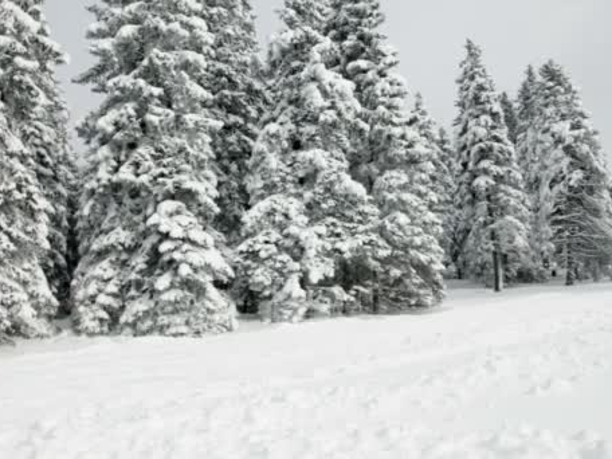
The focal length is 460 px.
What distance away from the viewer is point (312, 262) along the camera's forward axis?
1515 cm

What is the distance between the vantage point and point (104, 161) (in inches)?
557

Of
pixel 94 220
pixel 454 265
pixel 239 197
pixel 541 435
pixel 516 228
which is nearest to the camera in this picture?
pixel 541 435

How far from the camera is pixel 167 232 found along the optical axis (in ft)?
45.2

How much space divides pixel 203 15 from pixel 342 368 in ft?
52.4

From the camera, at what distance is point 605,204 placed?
29460 millimetres

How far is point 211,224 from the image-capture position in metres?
18.7

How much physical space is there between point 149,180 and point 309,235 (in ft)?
17.6

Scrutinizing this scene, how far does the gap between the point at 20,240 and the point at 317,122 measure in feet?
34.4

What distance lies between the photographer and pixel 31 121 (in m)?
16.9

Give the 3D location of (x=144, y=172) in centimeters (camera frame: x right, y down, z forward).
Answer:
(-507, -179, 1414)

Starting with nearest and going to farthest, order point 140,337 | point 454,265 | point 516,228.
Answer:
point 140,337 → point 516,228 → point 454,265

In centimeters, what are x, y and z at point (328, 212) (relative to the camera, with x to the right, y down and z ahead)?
(80, -62, 1678)

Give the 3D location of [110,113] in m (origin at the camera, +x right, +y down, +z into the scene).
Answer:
(-6.11, -3.63, 14.08)

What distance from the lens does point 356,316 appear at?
57.3 feet

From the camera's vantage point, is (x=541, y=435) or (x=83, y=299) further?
(x=83, y=299)

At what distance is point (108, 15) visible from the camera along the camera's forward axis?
15072 millimetres

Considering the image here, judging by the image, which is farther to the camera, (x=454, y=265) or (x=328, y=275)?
(x=454, y=265)

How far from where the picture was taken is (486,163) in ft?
94.1

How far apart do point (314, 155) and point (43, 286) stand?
951 cm

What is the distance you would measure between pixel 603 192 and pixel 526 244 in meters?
6.58

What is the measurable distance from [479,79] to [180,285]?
24.4 metres

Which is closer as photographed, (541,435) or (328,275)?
(541,435)
